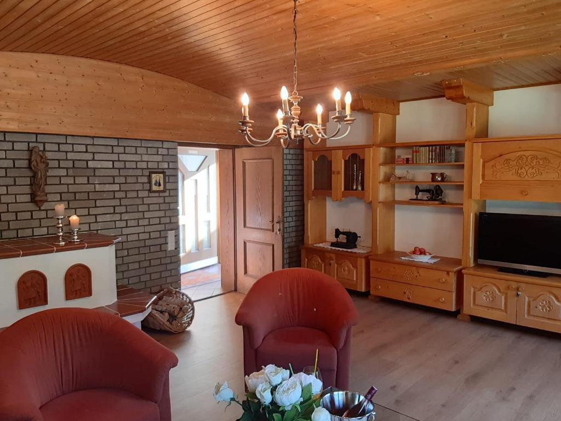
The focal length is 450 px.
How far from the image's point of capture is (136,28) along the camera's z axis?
3.29m

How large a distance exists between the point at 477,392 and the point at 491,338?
1.13m

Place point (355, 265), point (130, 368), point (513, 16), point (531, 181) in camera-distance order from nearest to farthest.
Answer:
1. point (130, 368)
2. point (513, 16)
3. point (531, 181)
4. point (355, 265)

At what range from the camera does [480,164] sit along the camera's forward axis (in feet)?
14.5

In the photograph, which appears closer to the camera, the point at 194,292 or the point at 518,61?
the point at 518,61

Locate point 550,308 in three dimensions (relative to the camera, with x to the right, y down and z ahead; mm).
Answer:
(2427, 883, 4000)

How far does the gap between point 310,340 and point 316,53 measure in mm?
2241

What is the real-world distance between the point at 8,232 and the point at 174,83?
221cm

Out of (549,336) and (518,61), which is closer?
(518,61)

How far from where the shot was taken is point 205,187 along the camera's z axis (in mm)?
7414

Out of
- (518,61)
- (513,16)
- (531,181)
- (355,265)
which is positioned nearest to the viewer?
(513,16)

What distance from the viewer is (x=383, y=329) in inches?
171

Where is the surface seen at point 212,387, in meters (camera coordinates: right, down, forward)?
(-0.49, 1.28, 3.21)

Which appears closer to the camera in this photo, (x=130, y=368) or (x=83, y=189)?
(x=130, y=368)

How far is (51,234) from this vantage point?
4164 millimetres

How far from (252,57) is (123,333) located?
102 inches

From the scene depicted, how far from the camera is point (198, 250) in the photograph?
7.30 metres

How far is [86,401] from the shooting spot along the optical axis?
215 centimetres

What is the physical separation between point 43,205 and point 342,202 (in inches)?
141

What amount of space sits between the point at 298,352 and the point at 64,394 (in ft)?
4.33

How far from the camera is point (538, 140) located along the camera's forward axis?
405 cm

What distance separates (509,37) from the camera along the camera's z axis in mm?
3072

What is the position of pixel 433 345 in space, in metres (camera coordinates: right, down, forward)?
(1.36, 1.19, 3.96)
